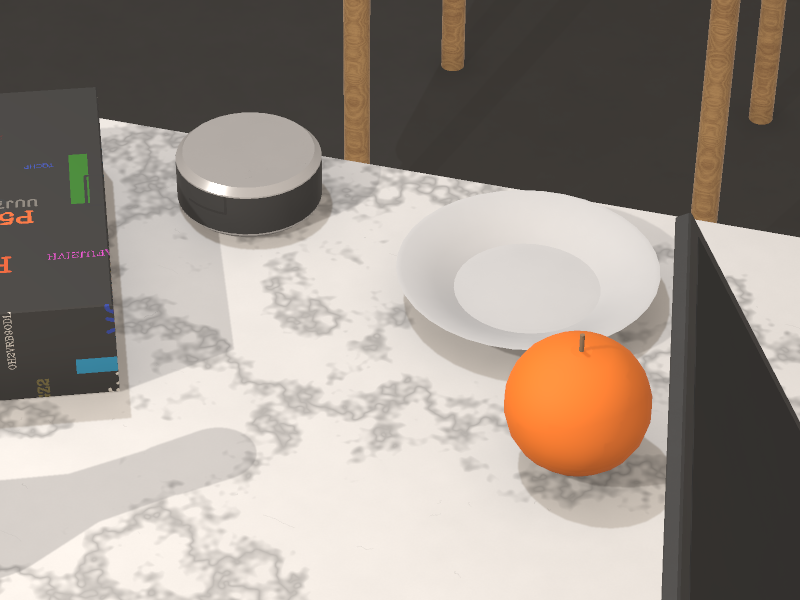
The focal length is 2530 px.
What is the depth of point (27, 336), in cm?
131.8
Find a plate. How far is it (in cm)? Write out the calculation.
Location: (527, 268)
Edge pixels: (397, 270), (659, 270)
Size in the image = 659 - 397 = 262 px
True size ≈ 14.6 cm
Distance from the camera = focal length · true size / size in the image = 2530 · 14.6 / 262 = 141.0 cm
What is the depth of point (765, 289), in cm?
142.4
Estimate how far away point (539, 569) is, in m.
1.25
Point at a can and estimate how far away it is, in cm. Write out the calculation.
Location: (249, 174)
Edge pixels: (176, 174), (321, 174)
Size in the image = 321 - 176 = 145 px
True size ≈ 8.4 cm
Distance from the camera = focal length · true size / size in the image = 2530 · 8.4 / 145 = 146.6 cm
